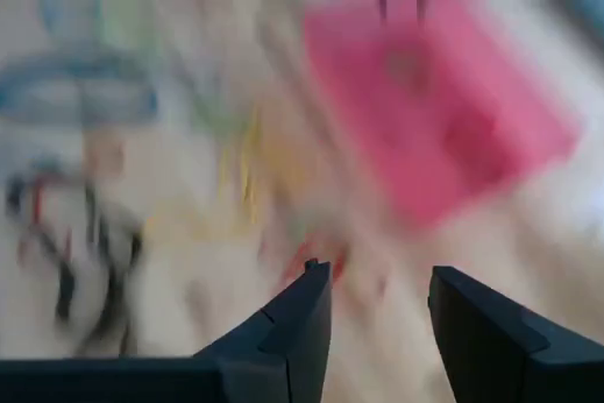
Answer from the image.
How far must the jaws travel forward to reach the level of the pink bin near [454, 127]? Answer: 32.9 cm
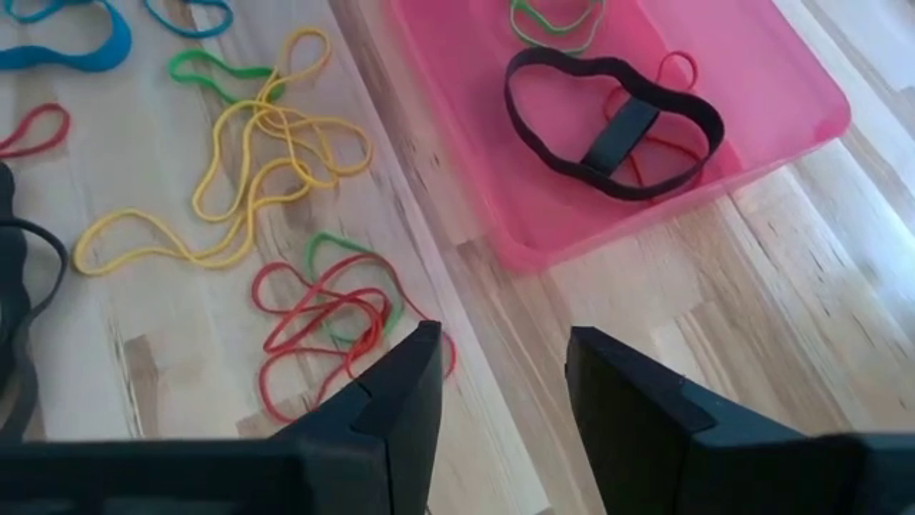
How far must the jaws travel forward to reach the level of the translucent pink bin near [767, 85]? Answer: 22.1 cm
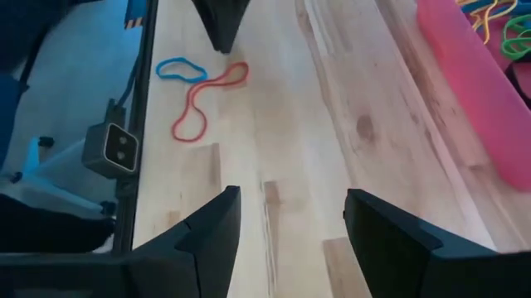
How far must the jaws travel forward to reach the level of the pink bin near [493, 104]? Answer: 11.8 cm
